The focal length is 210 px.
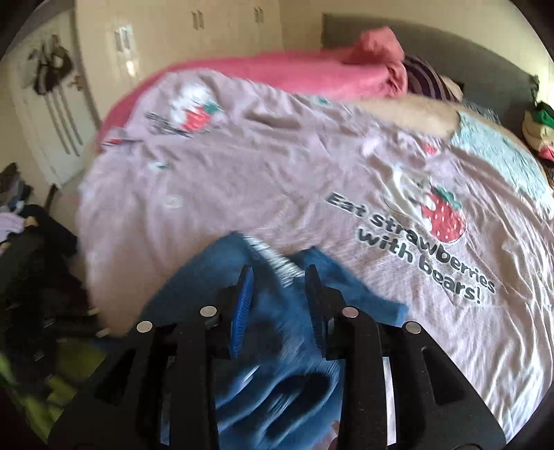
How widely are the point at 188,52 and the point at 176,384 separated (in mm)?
2450

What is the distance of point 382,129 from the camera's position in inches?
16.38

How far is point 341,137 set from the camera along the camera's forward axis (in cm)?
36.0

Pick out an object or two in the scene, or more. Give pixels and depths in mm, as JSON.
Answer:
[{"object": "pants", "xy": [277, 363], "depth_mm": 109}]

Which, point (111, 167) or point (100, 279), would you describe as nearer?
point (100, 279)

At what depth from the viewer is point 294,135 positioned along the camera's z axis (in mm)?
379

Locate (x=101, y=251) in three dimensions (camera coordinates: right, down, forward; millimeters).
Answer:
(-264, 46, 240)

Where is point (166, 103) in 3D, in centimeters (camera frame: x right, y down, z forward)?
(-30.0, -31.9, 45.9)

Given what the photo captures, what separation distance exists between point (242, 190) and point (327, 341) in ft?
0.839

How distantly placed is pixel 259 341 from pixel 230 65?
787 millimetres

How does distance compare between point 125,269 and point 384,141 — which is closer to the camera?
point 125,269

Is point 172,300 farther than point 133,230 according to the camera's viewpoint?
No

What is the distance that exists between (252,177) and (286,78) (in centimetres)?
46.7

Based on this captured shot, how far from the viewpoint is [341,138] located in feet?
1.178

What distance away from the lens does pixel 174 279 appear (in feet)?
0.547

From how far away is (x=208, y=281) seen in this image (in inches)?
6.30

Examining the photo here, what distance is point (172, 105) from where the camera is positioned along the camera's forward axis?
45.4 cm

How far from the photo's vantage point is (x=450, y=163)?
33.9 centimetres
